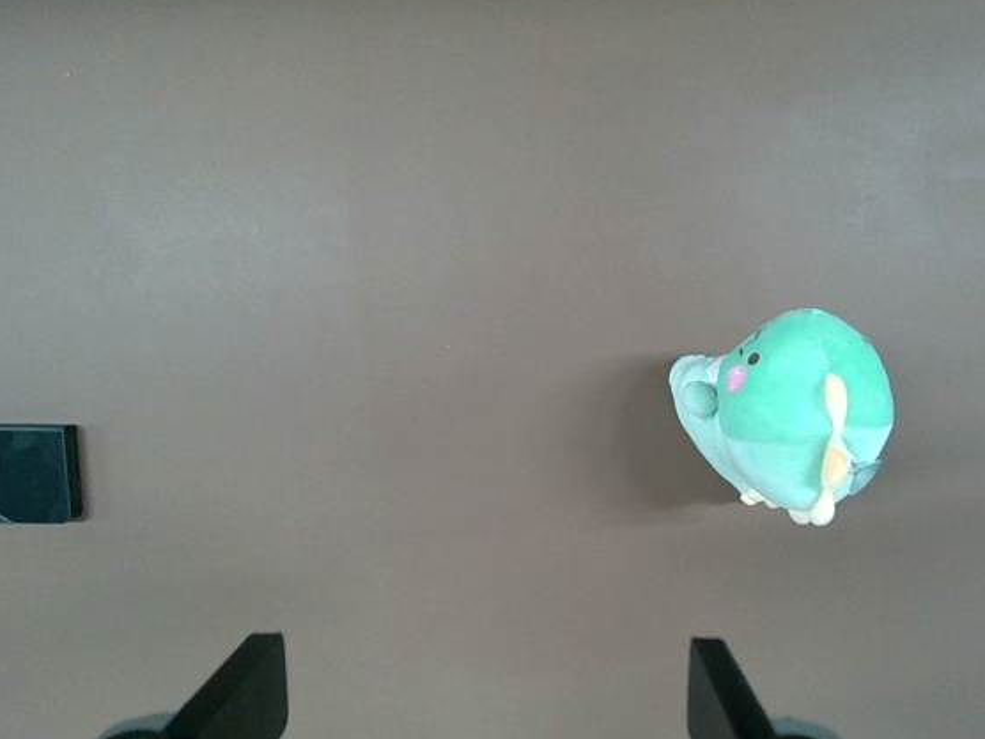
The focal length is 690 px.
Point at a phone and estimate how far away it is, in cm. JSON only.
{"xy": [31, 470], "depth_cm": 57.2}
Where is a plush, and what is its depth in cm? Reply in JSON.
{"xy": [789, 413], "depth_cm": 40.1}
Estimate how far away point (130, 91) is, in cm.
54.6
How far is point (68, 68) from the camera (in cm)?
54.4
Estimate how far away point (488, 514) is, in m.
0.589
